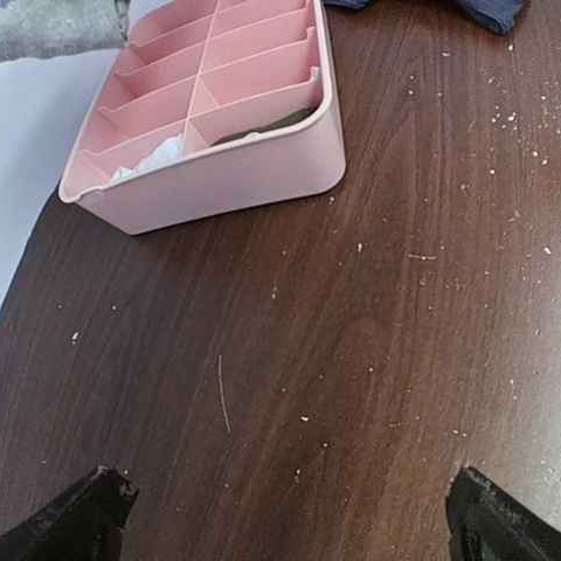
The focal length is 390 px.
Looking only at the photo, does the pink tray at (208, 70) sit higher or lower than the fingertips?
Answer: In the photo, the pink tray at (208, 70) appears higher than the fingertips.
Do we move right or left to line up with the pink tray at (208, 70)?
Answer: That's left.
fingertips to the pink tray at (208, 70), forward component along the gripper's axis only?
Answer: 29.4cm.
